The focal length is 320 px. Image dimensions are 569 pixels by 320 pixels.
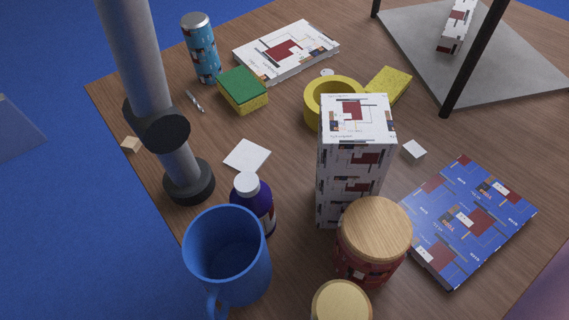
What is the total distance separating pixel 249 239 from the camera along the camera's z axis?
44.0cm

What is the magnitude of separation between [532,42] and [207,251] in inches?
31.16

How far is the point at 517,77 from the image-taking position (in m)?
0.612

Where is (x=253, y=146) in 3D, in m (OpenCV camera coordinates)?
(-0.053, -0.023, 0.553)

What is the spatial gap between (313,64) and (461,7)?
1.154ft

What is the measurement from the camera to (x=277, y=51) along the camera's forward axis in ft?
2.248

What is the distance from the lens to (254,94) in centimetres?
58.6

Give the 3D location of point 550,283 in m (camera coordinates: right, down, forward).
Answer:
(0.607, 0.281, 0.725)

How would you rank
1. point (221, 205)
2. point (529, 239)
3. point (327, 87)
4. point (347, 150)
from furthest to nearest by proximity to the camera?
point (327, 87), point (529, 239), point (221, 205), point (347, 150)

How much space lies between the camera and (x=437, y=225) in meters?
0.435

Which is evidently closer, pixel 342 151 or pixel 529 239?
pixel 342 151

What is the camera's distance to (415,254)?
0.427 m

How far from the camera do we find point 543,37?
69.9 cm

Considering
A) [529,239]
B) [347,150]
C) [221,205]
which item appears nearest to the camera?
[347,150]

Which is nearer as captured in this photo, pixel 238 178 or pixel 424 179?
pixel 238 178

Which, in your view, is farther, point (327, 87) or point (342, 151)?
point (327, 87)

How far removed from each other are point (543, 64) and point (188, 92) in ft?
2.324

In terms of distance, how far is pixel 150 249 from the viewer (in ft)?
4.577

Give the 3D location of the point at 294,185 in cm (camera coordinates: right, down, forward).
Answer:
(1.6, 4.0, 50.9)

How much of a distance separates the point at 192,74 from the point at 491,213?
0.600 metres

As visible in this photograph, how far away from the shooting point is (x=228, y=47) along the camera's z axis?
0.735 metres

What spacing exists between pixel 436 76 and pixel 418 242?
0.361 m

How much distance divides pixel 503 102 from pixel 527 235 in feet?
0.863
